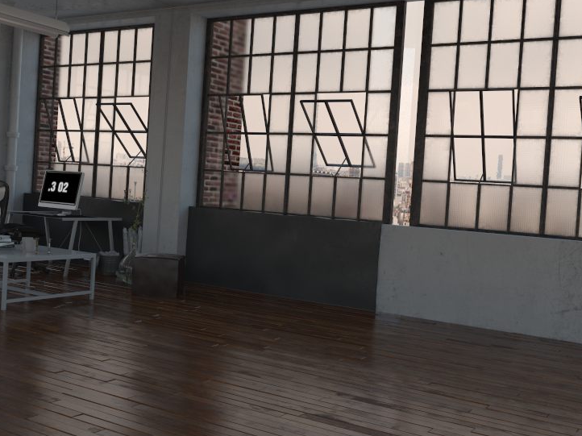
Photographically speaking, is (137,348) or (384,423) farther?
(137,348)

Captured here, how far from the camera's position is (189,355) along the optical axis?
4890 millimetres

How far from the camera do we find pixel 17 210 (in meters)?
10.1

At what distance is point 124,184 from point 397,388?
5.92 metres

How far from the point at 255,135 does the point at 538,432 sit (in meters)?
5.28

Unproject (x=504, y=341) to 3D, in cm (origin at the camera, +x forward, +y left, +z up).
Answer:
(607, -182, -105)

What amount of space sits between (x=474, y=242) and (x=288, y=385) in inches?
121

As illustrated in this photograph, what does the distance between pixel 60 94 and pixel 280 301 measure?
474 centimetres

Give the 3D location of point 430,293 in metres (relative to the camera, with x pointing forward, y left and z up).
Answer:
(6.93, -1.36, -0.74)

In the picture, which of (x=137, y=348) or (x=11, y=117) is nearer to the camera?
(x=137, y=348)

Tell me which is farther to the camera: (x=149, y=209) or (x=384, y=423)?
(x=149, y=209)

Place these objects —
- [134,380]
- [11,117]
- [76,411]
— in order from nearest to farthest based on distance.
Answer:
[76,411], [134,380], [11,117]

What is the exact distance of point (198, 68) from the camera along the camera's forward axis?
28.0ft

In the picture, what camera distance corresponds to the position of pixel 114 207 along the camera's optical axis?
30.3 feet

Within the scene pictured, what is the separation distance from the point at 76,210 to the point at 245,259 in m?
2.84

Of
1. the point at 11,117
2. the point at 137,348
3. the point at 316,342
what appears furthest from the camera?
the point at 11,117

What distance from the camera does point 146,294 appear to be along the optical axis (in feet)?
24.0

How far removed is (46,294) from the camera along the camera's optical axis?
6539mm

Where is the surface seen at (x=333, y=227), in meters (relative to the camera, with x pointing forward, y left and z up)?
(7.51, -0.45, -0.10)

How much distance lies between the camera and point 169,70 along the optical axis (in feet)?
27.9

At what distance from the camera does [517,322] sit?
6489 millimetres

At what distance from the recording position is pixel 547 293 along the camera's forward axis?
6342mm

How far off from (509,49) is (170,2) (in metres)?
3.92
